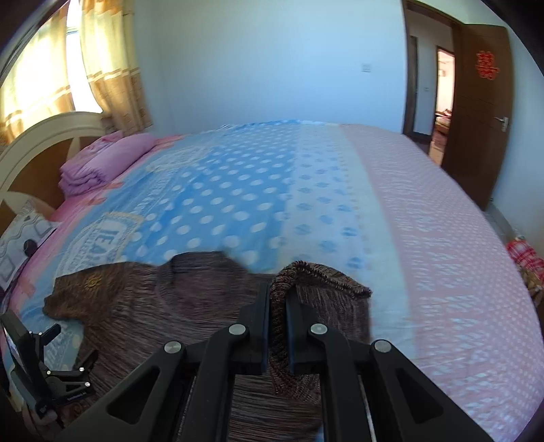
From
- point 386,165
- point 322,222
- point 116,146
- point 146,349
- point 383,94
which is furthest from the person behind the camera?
point 383,94

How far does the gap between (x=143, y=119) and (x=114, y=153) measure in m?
0.670

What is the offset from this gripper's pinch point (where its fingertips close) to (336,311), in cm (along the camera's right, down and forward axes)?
(8.7, 7.2, 12.3)

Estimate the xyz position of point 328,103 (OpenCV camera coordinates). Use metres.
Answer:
(0.509, -1.096, 1.507)

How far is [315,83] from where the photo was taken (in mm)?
1408

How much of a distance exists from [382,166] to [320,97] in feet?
4.297

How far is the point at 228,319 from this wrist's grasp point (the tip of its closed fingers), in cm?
15.4

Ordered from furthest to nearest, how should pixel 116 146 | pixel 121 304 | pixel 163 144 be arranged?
pixel 163 144
pixel 116 146
pixel 121 304

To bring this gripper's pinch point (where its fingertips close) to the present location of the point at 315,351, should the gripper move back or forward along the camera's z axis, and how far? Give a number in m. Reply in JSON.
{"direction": "back", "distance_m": 0.064}

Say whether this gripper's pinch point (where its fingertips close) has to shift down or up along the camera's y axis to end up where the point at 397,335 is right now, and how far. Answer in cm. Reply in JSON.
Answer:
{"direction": "down", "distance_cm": 10.3}

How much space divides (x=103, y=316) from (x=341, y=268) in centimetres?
41.4

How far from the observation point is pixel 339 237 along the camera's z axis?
35.9 centimetres

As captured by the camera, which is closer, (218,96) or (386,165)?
(386,165)

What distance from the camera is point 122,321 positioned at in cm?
24.9

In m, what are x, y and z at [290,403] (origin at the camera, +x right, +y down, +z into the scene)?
(0.023, 0.188, 0.167)

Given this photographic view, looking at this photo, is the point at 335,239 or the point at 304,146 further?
the point at 304,146

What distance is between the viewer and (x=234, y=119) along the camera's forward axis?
1.668m

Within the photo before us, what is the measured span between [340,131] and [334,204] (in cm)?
66.4

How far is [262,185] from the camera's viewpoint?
51.7cm

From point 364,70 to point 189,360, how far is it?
2.043m

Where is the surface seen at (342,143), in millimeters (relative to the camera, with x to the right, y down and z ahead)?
(290, -349, 744)

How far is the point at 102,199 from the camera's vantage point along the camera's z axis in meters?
0.591

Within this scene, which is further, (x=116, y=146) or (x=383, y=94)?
(x=383, y=94)

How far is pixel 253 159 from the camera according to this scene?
25.70 inches

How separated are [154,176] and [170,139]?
0.605m

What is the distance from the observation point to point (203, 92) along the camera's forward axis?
1.514 m

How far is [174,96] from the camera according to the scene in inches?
60.09
